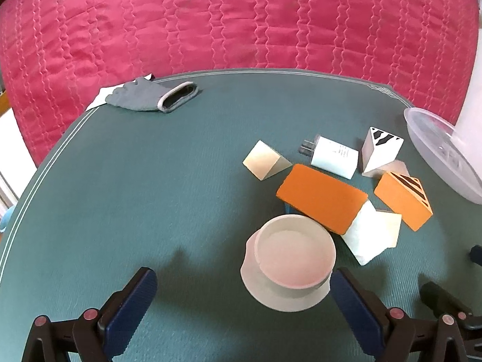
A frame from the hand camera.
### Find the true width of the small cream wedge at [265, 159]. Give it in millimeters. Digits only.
32

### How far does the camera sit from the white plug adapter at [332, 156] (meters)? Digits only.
0.176

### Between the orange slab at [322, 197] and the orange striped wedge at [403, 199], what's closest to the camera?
orange slab

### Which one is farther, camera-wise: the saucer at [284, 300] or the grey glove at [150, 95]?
grey glove

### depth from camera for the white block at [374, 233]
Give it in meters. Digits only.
0.124

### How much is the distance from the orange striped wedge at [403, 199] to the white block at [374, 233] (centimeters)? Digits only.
6.2

